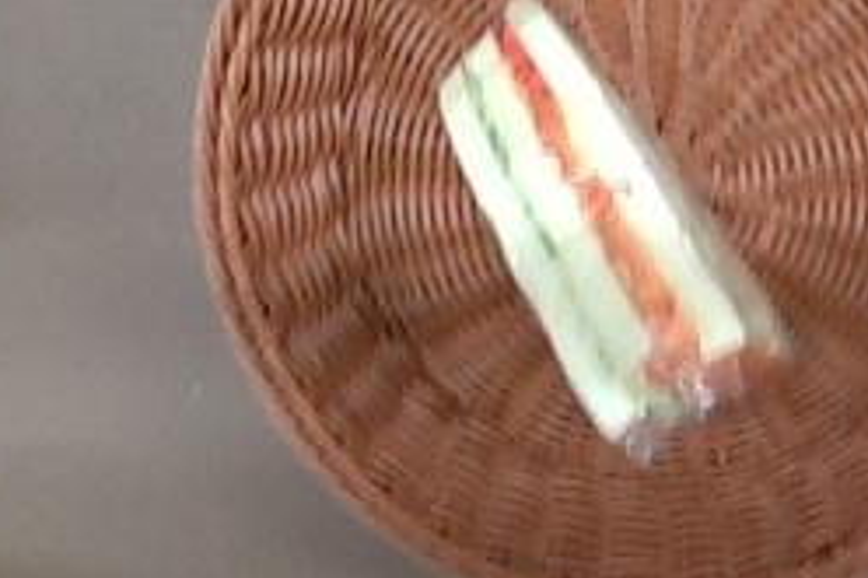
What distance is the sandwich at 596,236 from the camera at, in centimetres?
38.7cm

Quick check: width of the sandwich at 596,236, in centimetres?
5.7cm

